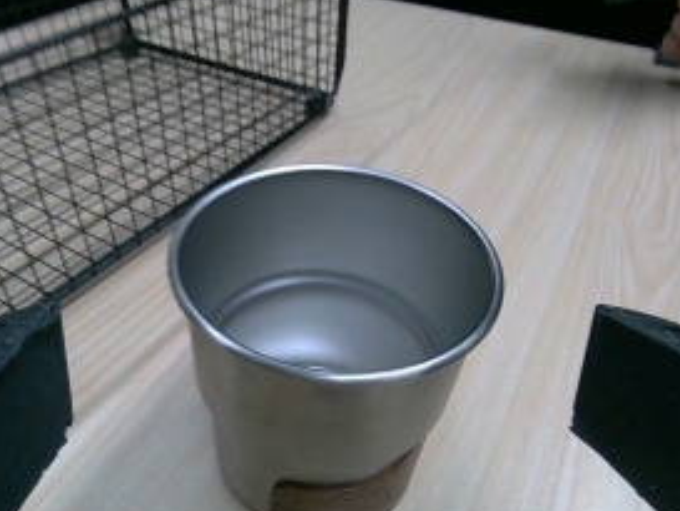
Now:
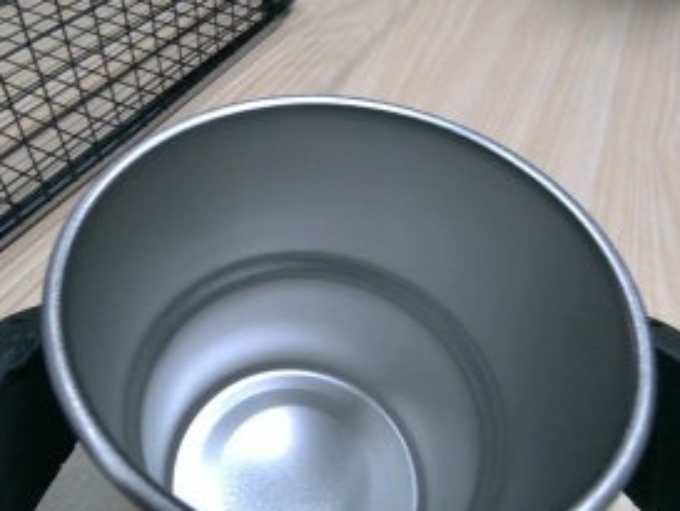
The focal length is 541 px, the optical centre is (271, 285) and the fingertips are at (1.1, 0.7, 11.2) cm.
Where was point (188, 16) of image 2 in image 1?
[247, 117]
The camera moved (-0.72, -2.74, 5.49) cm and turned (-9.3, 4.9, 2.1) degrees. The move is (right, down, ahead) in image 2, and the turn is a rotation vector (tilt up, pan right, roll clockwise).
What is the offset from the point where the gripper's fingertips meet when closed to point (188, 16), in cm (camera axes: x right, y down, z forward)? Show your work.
Match in image 1: (247, 117)
Lens distortion: small
With the camera's turn undone = (247, 117) rotated by (9.3, -4.9, -2.1) degrees = (189, 15)
Shift in x = 189 - 188 = 1 px, too small to triangulate
Estimated depth ≈ 26.4 cm
Right of the camera = (x - centre x) * depth / focal length = (188 - 271) * 26.4 / 541 = -4.1 cm
Down from the camera = (y - centre y) * depth / focal length = (16 - 285) * 26.4 / 541 = -13.1 cm
From the fingertips = (right, down, depth) - fingertips = (-4.1, -13.1, 26.4) - (1.1, 0.7, 11.2) = (-5.2, -13.8, 15.2) cm
Between the fingers? no
